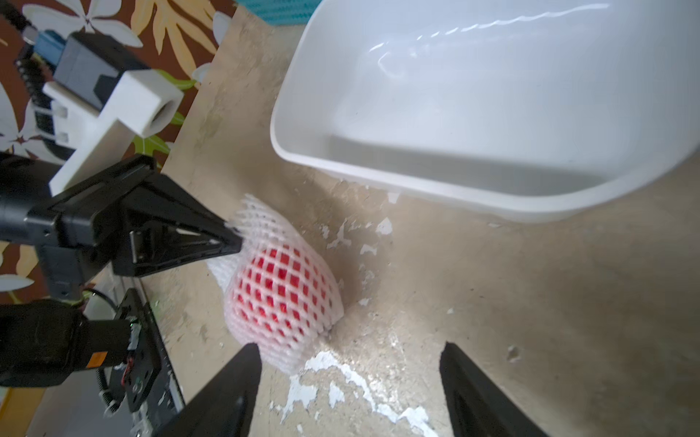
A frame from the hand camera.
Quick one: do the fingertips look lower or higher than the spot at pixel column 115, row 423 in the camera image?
higher

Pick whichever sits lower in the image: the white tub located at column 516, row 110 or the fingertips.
the fingertips

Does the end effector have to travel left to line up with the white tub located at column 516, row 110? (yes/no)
no

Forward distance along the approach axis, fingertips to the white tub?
4.7 in

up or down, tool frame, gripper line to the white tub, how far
2.9 in up

